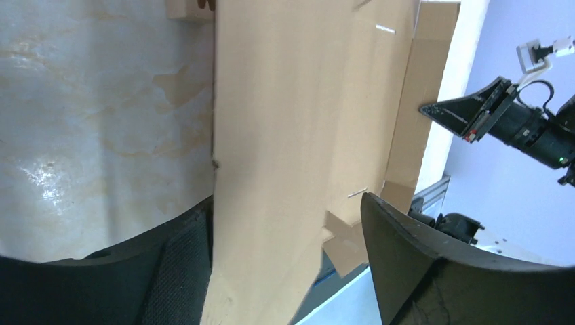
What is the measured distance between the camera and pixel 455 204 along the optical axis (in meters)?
0.896

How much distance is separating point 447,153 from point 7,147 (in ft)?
2.919

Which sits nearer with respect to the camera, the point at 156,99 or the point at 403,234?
the point at 403,234

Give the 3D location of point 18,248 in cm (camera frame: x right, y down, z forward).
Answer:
(-17.7, 5.5, 18.7)

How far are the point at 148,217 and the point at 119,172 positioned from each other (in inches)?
1.91

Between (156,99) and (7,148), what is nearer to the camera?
(7,148)

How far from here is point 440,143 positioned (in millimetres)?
750

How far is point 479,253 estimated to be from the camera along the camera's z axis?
0.250ft

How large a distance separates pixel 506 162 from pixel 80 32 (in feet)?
3.055

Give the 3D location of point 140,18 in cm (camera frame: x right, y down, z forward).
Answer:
(-10.4, -9.9, 19.8)

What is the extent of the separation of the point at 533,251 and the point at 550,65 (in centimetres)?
60.8

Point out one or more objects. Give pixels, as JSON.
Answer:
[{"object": "paper box", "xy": [298, 101]}]

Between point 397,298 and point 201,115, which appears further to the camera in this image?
point 201,115

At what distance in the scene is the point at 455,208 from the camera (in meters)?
0.901

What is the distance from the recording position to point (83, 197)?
8.08 inches

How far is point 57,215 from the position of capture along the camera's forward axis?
0.648 feet

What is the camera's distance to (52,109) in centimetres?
17.9

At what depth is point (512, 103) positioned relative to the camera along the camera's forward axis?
408 mm
